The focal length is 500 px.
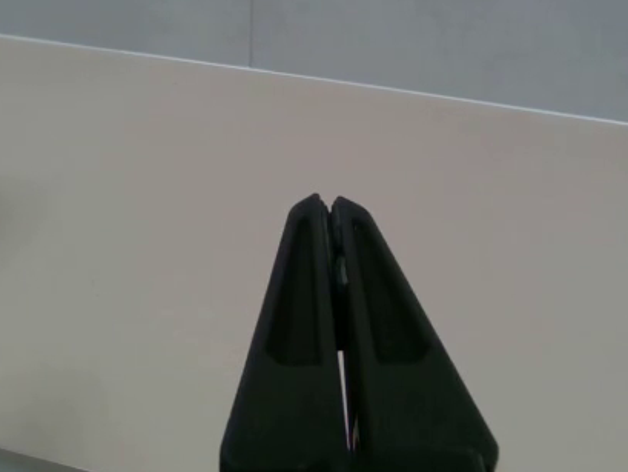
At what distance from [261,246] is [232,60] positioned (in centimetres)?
43.2

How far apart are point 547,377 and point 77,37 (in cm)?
78.6

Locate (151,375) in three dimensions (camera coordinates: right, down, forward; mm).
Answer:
(-108, 93, 329)

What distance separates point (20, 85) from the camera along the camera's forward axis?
584mm

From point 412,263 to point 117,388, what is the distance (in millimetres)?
244

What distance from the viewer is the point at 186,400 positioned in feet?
1.049

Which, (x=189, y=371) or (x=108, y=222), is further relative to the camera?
(x=108, y=222)

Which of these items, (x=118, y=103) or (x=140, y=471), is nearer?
(x=140, y=471)

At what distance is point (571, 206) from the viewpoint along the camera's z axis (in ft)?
1.624

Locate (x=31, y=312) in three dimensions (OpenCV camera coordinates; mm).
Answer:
(-206, 56, 356)

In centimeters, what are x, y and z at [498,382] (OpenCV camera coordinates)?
(12.6, 10.0, 35.0)

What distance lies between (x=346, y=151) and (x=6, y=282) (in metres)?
0.335

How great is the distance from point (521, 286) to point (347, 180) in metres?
0.184

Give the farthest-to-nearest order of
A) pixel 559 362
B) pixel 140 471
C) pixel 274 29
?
1. pixel 274 29
2. pixel 559 362
3. pixel 140 471

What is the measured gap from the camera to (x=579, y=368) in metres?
0.364

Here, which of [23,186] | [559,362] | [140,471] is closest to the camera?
[140,471]

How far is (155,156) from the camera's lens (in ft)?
1.643

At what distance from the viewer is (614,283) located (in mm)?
426

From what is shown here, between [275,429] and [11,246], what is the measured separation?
1.355ft

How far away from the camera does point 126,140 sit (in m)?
0.515

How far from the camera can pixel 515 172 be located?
52.7 cm

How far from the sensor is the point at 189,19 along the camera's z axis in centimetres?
72.0

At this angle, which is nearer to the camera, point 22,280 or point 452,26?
point 22,280
